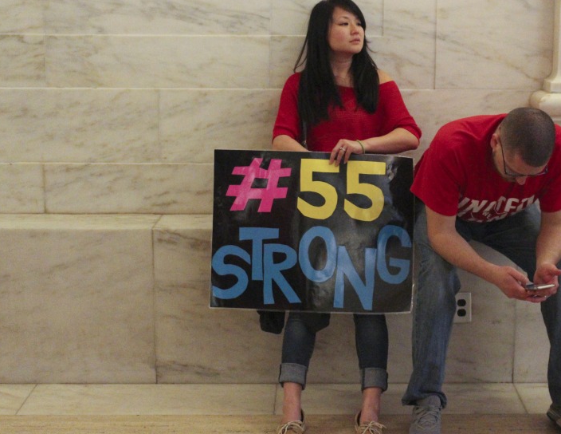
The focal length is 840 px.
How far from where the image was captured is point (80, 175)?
131 inches

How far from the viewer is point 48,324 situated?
3170 millimetres

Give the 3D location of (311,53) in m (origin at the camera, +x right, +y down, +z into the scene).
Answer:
(0.11, -0.60, 3.07)

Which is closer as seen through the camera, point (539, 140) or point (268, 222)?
point (539, 140)

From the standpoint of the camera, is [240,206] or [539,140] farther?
[240,206]

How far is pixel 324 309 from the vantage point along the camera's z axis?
2.84m

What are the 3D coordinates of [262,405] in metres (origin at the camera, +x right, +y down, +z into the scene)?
(-0.06, 0.67, 3.02)

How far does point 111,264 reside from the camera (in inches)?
123

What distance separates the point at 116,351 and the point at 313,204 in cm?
97

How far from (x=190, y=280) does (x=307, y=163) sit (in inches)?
25.7

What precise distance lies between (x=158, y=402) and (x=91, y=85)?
1.24m

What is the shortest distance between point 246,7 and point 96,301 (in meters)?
1.25

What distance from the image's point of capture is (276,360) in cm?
319

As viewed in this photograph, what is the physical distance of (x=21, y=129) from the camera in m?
3.32

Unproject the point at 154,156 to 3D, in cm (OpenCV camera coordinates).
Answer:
(-49, -24, 333)

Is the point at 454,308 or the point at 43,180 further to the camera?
the point at 43,180

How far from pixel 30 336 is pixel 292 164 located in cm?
120

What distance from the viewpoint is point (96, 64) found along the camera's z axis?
328 cm

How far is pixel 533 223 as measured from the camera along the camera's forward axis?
282 cm

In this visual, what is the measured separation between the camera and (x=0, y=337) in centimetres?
318

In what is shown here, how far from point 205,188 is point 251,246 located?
55 centimetres
